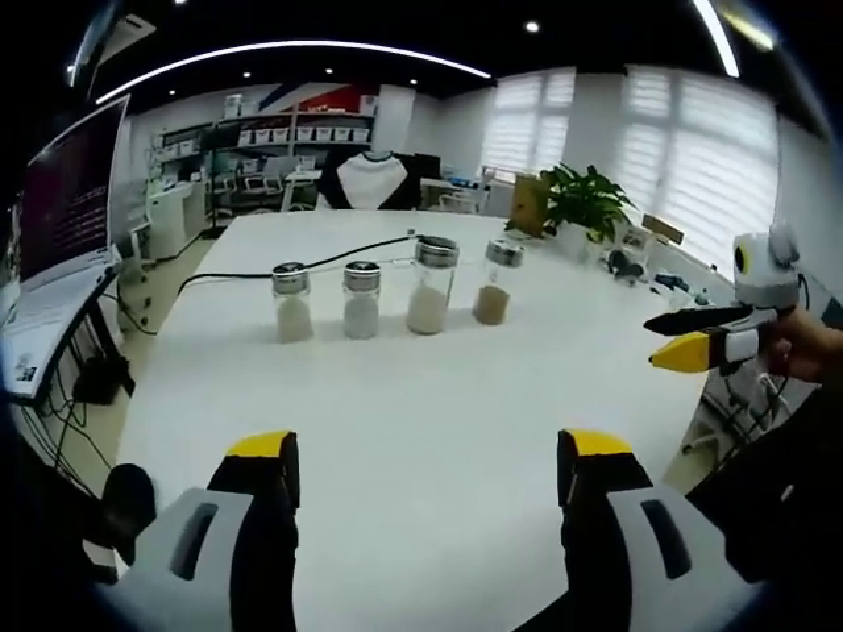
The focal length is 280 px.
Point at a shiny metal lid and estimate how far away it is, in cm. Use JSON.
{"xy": [291, 279], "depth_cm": 28.3}
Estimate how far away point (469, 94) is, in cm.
365.7
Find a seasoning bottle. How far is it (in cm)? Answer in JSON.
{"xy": [505, 256], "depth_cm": 37.8}
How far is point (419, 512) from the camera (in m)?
0.172
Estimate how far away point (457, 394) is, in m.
0.291
